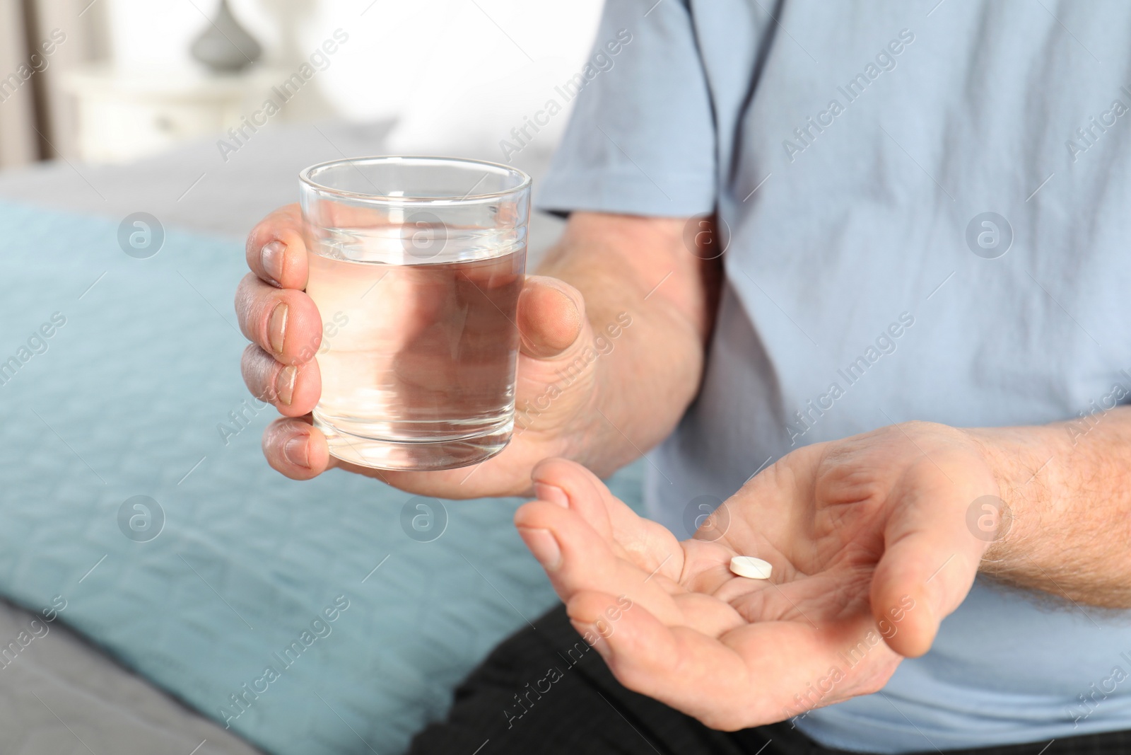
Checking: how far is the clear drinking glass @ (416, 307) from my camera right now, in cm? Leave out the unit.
41.5
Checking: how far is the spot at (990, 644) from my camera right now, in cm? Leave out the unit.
54.1
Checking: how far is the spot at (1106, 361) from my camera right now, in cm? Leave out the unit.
53.3
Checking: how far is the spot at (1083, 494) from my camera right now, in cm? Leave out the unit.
47.9
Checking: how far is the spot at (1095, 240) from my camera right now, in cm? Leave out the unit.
52.9
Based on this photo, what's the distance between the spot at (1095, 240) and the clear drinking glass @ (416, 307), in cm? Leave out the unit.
28.0
